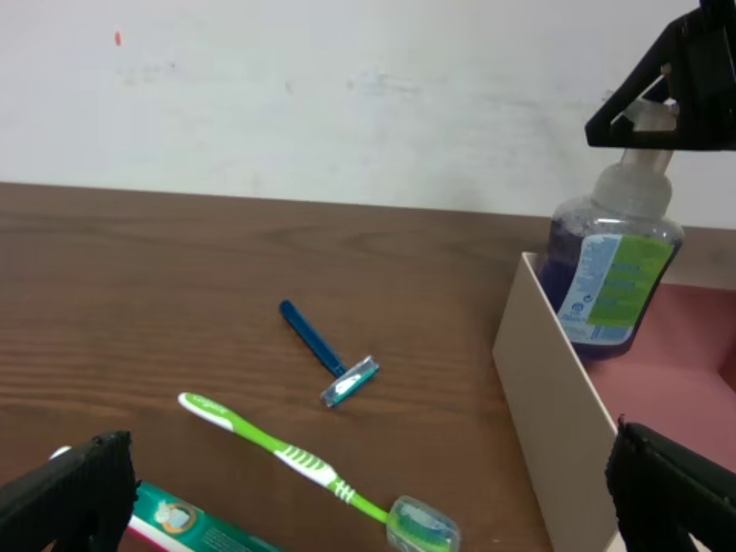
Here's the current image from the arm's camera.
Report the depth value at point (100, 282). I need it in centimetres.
About 42.1cm from the camera.
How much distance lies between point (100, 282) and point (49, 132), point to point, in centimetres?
About 24.4cm.
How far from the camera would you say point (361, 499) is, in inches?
10.5in, roughly.
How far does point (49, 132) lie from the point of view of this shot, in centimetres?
Its depth is about 54.7cm.
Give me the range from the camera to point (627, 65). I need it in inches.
Looks like 21.9in.
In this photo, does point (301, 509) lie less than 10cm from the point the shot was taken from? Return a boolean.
False
